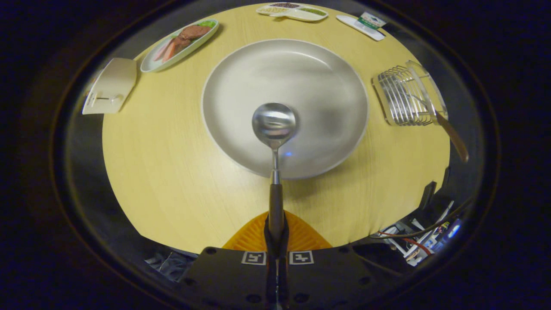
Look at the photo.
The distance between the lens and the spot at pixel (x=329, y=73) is 14.5 centimetres.
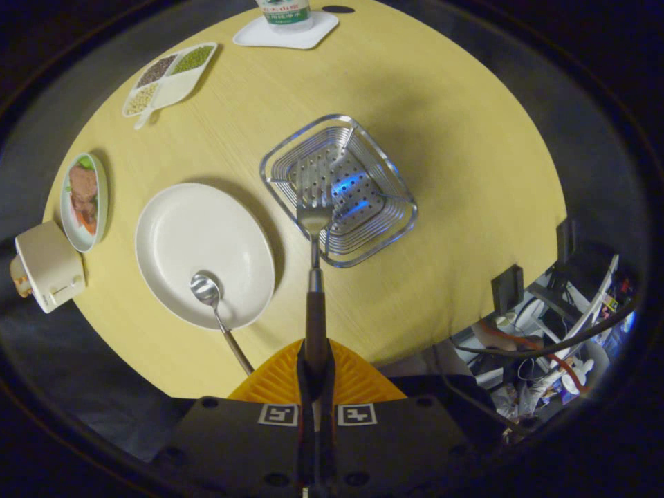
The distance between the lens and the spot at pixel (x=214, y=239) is 23.6 centimetres.
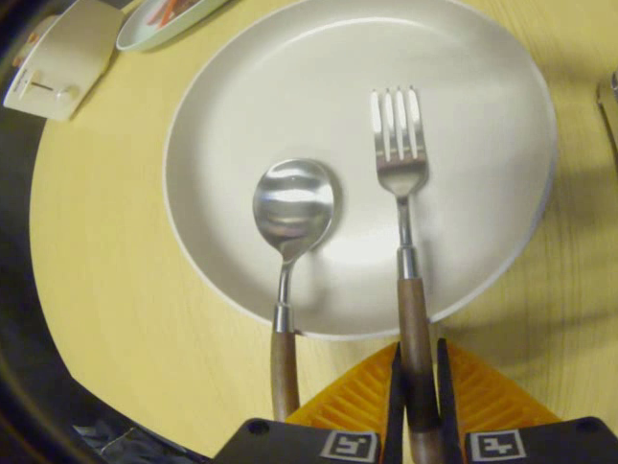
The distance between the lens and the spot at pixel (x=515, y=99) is 10.8 centimetres.
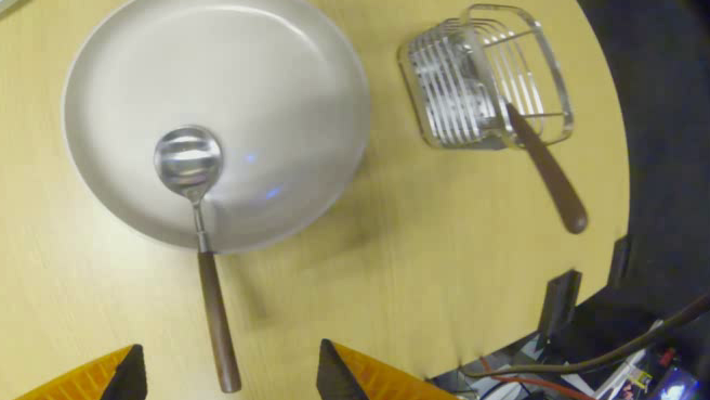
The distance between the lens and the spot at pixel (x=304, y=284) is 25.4 centimetres.
